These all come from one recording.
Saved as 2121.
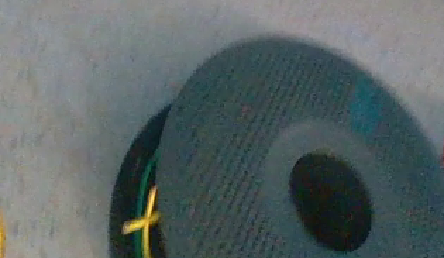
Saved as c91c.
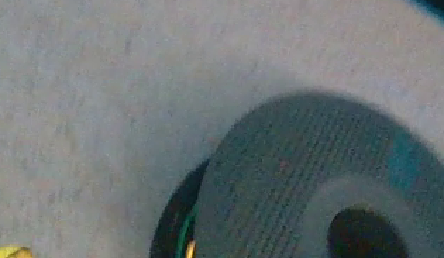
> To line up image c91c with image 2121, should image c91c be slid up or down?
Up
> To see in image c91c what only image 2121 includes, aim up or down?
Down
